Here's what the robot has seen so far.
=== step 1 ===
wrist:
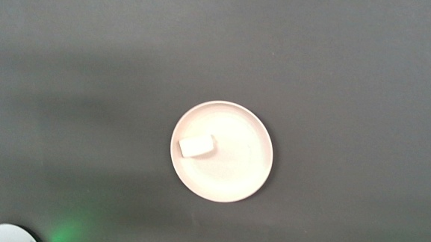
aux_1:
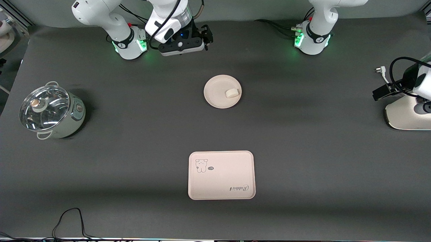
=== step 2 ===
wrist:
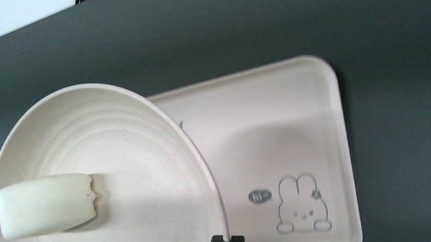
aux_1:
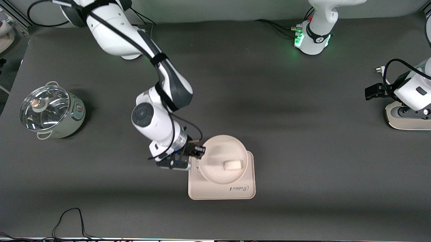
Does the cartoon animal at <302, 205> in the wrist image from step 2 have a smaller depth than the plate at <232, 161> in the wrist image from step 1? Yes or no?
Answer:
Yes
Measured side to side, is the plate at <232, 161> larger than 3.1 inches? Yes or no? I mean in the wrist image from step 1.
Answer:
Yes
